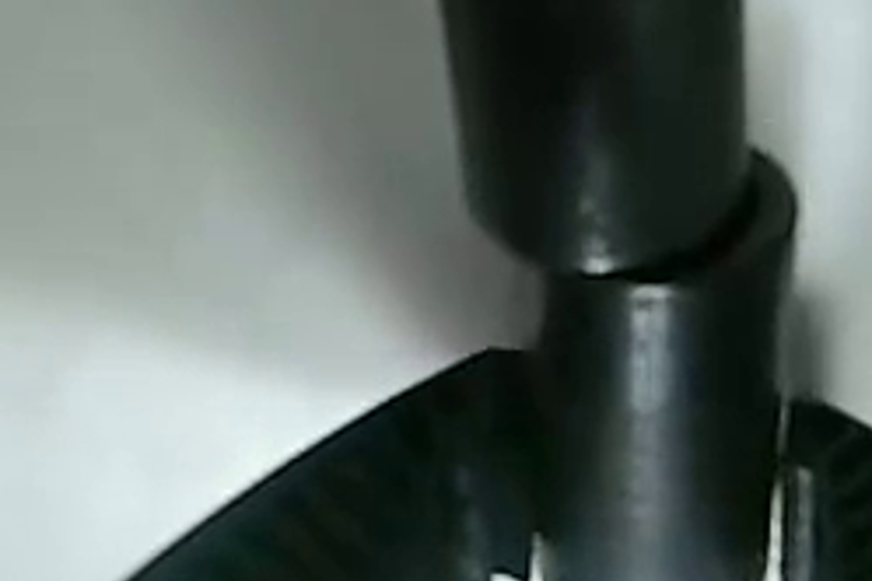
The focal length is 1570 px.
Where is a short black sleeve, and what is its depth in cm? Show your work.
Location: (667, 397)
Edges: (538, 388), (779, 406)
Size in the image = √((779 − 538)² + (406 − 388)²) = 242 px
Physical size ≈ 1.8 cm
Depth = focal length × physical size / size in the image = 1570 × 1.8 / 242 = 11.7 cm
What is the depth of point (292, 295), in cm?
13.7
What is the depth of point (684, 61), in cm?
9.9
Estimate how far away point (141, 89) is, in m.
0.126
